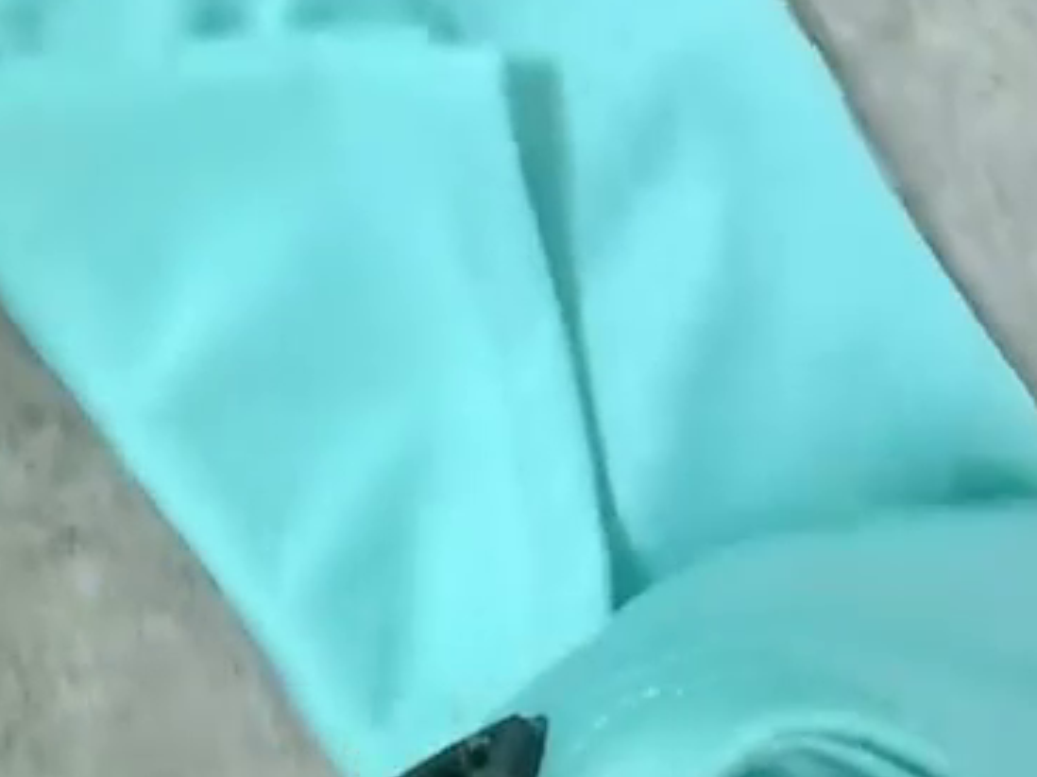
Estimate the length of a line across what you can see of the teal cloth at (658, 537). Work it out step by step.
Real size ≈ 13.8 cm
Edges: (308, 719), (1000, 361)
Size in pixels = √((1000 - 308)² + (719 - 361)²) = 779 px
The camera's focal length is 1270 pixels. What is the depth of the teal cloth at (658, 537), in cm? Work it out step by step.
Depth = focal length × real size / size in pixels = 1270 × 13.8 / 779 = 22.5 cm
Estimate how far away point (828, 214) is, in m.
0.217
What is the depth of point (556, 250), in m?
0.211
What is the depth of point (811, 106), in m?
0.219
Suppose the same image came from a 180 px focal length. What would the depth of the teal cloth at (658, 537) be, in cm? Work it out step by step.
Depth = focal length × real size / size in pixels = 180 × 13.8 / 779 = 3.2 cm
